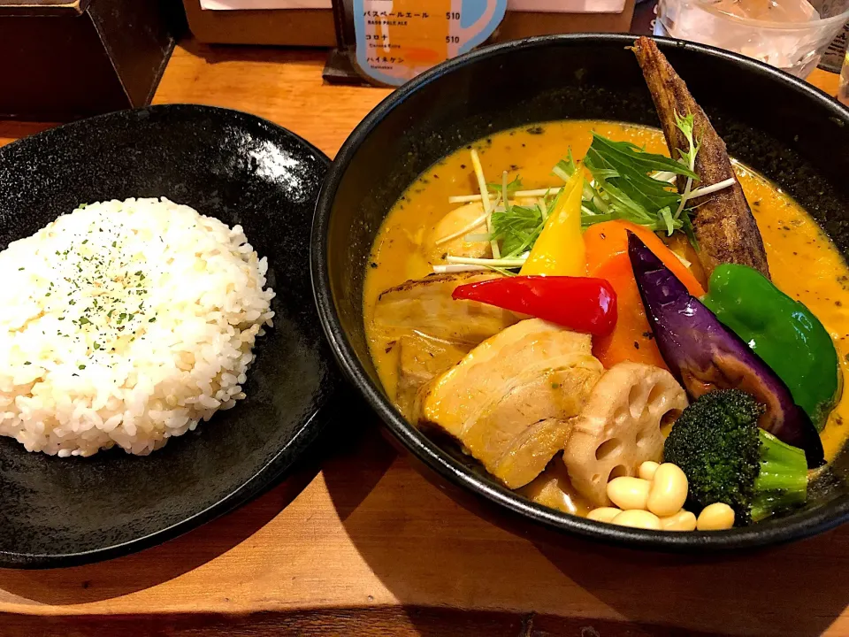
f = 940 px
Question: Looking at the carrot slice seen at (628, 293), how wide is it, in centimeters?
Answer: around 4.1 centimeters

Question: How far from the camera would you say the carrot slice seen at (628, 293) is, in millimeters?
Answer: around 342 millimeters

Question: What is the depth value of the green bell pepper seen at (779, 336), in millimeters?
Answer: around 322 millimeters

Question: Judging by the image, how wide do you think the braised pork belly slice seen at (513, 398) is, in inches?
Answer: around 1.7 inches

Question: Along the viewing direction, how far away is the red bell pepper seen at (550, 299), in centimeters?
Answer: around 32.5 centimeters

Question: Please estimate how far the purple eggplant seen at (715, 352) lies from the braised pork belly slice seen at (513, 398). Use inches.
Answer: around 2.8 inches

